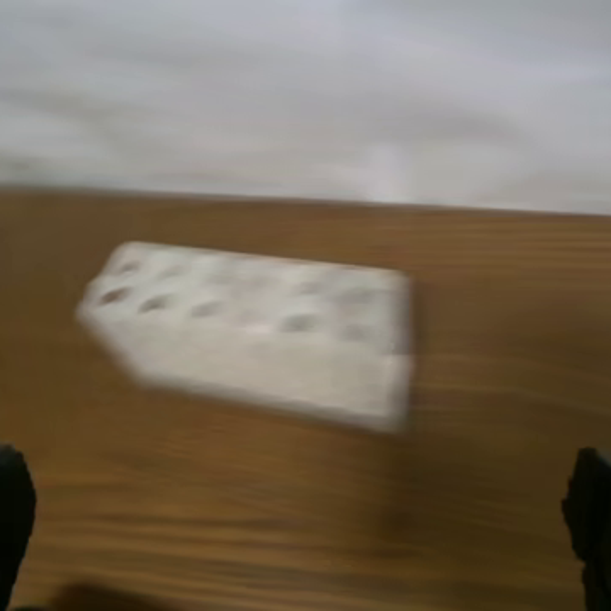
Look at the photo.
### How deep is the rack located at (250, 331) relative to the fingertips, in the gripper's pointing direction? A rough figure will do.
It's 18 cm.

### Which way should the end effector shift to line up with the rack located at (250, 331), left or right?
Left, as far as I can tell.

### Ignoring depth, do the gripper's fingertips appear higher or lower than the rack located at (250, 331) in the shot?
In the shot, the gripper's fingertips appear lower than the rack located at (250, 331).

